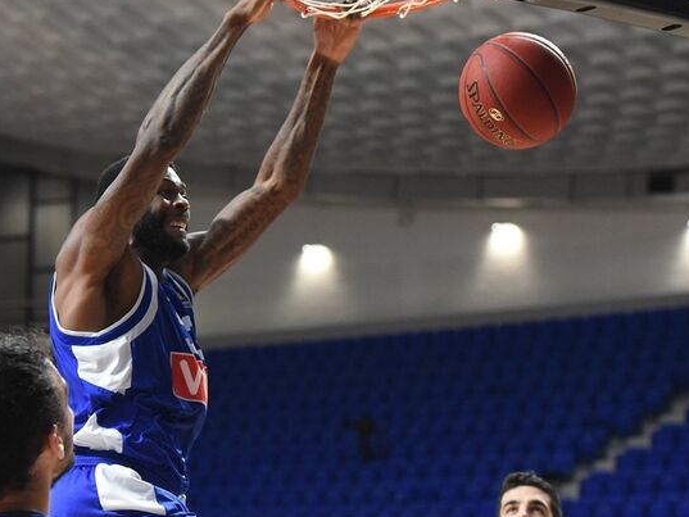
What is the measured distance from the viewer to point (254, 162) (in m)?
16.9

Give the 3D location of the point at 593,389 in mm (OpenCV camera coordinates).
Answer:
(2464, 1296, 15077)

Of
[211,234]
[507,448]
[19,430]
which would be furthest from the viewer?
[507,448]

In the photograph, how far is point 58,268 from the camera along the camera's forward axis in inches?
133

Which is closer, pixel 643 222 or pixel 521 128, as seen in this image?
pixel 521 128

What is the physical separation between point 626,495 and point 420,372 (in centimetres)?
353

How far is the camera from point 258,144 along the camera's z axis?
16.0 meters

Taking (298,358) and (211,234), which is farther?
(298,358)

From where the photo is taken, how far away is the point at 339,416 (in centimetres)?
1583

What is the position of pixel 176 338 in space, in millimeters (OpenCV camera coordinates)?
(-382, 181, 3442)

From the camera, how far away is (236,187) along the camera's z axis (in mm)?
17185

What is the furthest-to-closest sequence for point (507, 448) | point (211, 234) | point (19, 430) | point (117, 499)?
point (507, 448) → point (211, 234) → point (117, 499) → point (19, 430)

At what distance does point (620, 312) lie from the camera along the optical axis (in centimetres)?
1616

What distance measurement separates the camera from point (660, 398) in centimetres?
1475

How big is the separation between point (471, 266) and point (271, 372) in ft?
8.49

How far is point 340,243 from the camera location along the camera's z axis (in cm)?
1777

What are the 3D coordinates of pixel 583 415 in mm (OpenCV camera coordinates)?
(2303, 1511, 14697)

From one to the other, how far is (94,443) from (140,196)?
1.80ft

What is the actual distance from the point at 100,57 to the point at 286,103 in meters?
1.87

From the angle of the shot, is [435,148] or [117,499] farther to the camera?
[435,148]

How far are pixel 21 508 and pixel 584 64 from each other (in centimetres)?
1127

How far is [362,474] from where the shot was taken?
14753mm

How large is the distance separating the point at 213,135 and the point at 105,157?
97.6 inches
